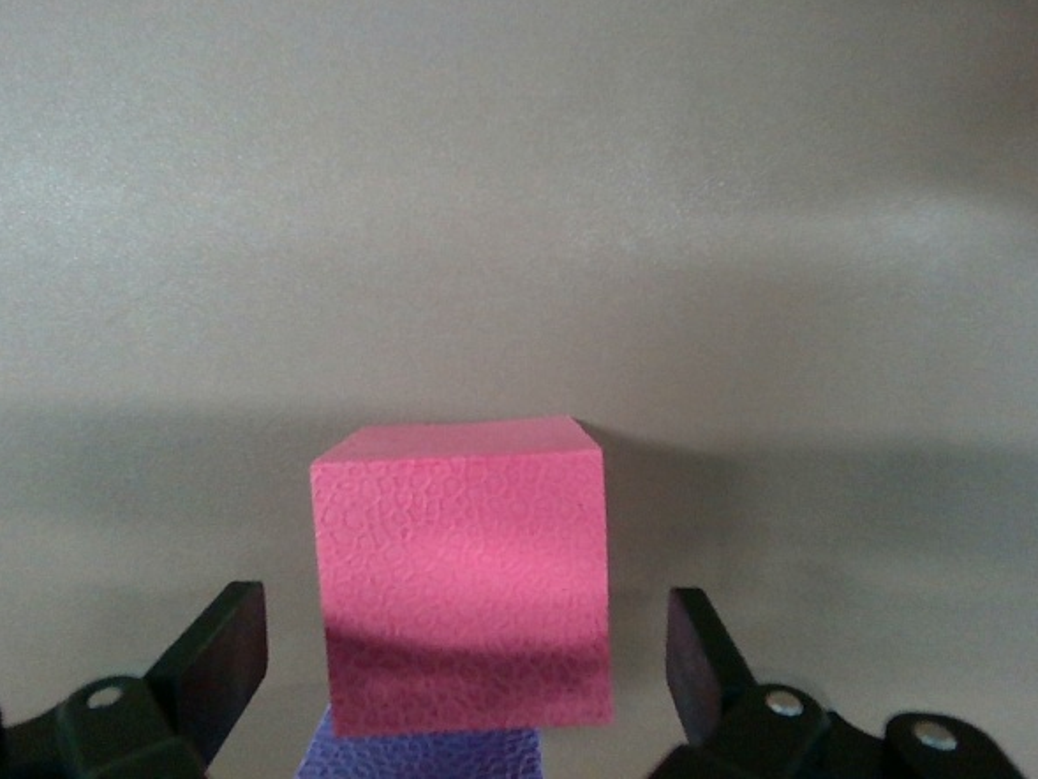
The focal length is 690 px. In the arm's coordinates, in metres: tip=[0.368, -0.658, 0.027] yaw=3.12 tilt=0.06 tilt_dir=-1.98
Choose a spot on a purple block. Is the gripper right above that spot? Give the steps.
Purple block: pixel (420, 755)
Spot straight below the gripper: (468, 621)
Offset right in the picture ≈ -0.011 m
Offset up in the picture ≈ -0.032 m
Picture right, in the arm's axes = (cos(yaw), sin(yaw)) = (cos(3.12), sin(3.12)) = (-1.000, 0.022)
Picture up, in the arm's axes = (-sin(yaw), cos(yaw)) = (-0.022, -1.000)
Move = offset right * picture right + offset up * picture up = -0.011 * (-1.000, 0.022) + (-0.032) * (-0.022, -1.000) = (0.012, 0.032) m
New position = tip + move = (0.368, -0.658) + (0.012, 0.032) = (0.380, -0.626) m
Distance to move = sqrt(0.012^2 + 0.032^2) = 0.034 m
Lined up (within 0.02 m)? 0.034 >= 0.02, so no
